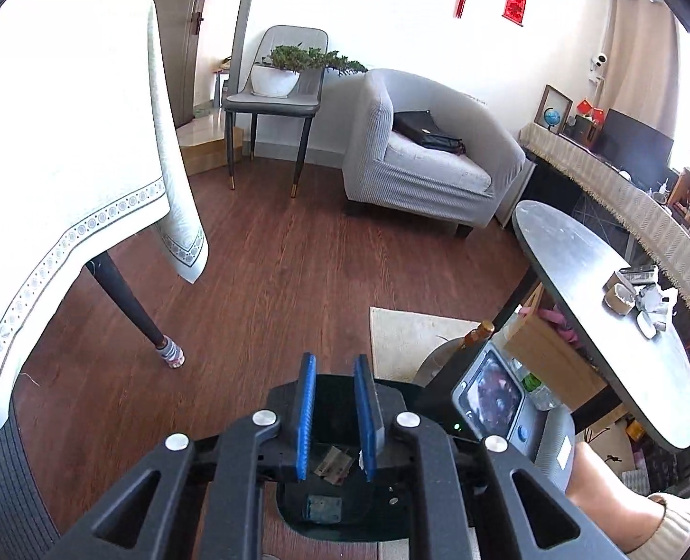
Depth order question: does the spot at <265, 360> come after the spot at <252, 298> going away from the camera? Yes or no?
no

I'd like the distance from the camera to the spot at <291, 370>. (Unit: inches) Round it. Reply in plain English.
The depth is 26 inches.

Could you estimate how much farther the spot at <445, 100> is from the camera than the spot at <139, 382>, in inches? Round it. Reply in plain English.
Around 28 inches, I think.

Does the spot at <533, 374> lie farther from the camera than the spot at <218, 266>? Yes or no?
no

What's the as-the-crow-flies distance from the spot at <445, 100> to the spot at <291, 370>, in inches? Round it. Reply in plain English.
They're about 57 inches apart.

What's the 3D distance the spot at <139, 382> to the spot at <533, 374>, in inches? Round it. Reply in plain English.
I'd say 32 inches.

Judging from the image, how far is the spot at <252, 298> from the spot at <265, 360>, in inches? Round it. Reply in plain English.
approx 8 inches

